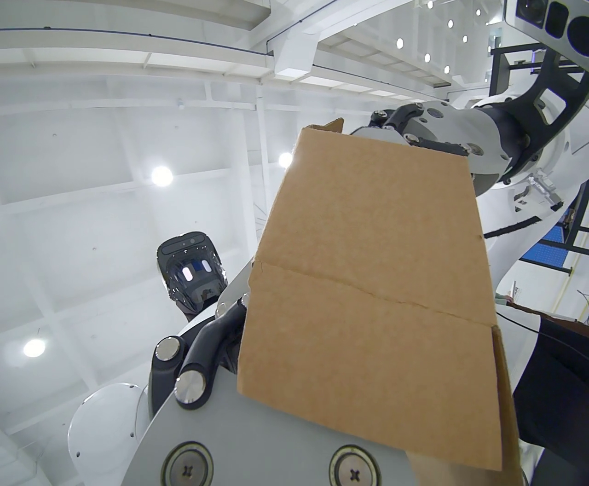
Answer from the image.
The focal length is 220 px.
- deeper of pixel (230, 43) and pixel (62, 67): Pixel (230, 43).
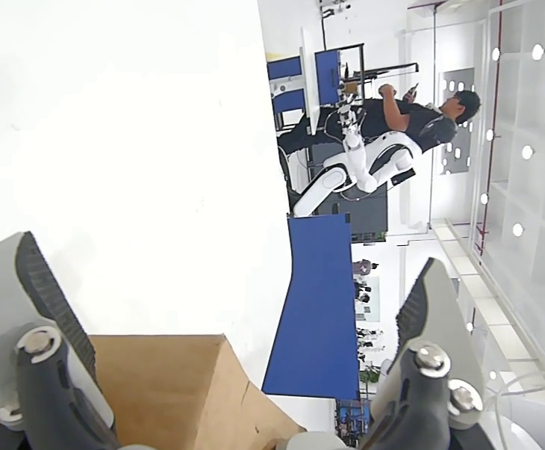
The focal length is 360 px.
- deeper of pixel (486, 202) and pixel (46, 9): Pixel (486, 202).
